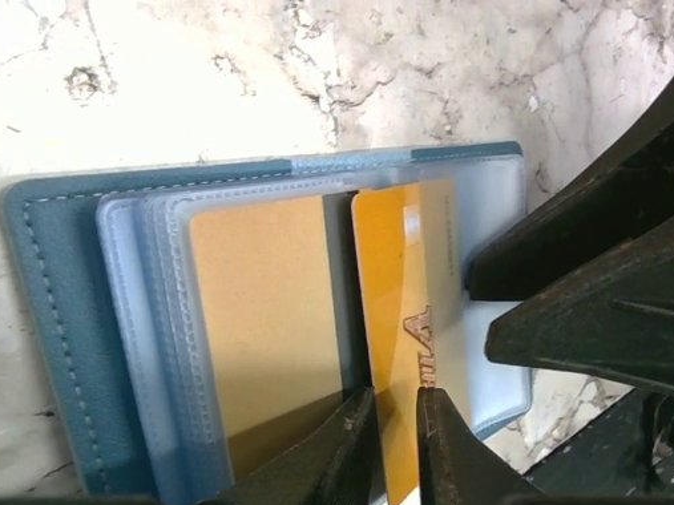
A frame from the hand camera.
[INFO] fingertip plane to the tan-gold credit card at column 407, row 233 (centimeters): 3.8
[INFO] the tan-gold credit card at column 407, row 233 left/right from fingers (centimeters; use signs: + is right): 0.3
